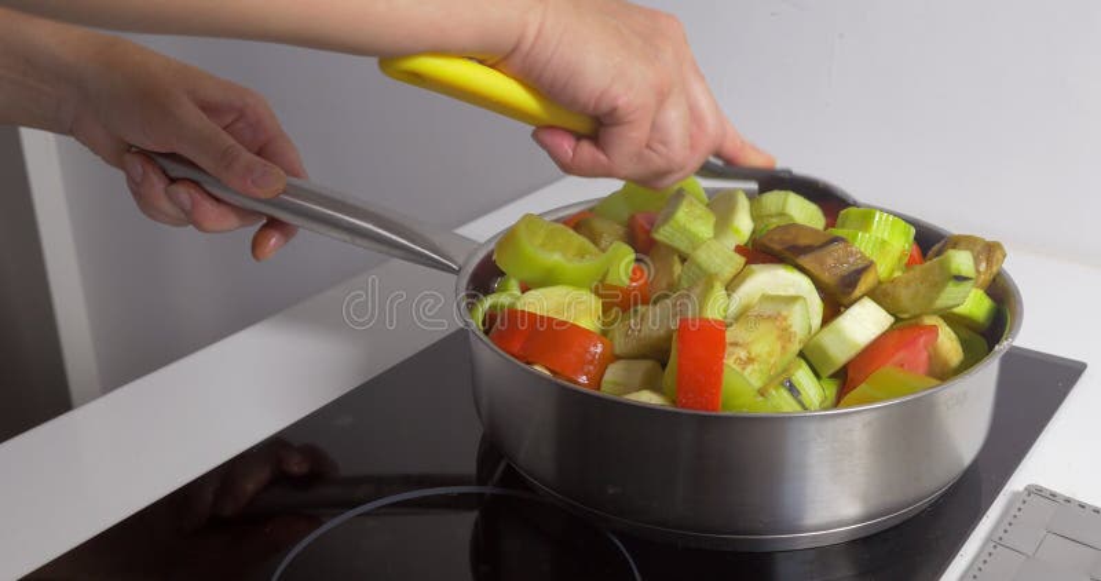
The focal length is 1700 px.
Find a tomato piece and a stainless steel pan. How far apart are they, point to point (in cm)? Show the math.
Tomato piece: at (553, 346), depth ≈ 83.7 cm
Stainless steel pan: at (681, 444), depth ≈ 77.7 cm
Difference across the image ≈ 7.2 cm
Depth difference = 83.7 - 77.7 = 6.0 cm
Total distance = √(difference across the image² + depth difference²) = √(7.2² + 6.0²) = 9.4 cm
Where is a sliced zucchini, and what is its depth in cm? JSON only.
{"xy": [928, 285], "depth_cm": 85.9}
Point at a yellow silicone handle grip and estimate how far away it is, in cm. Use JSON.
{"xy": [486, 90], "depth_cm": 81.7}
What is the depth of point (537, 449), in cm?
83.3
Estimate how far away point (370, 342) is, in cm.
106.1
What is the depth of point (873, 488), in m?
0.802
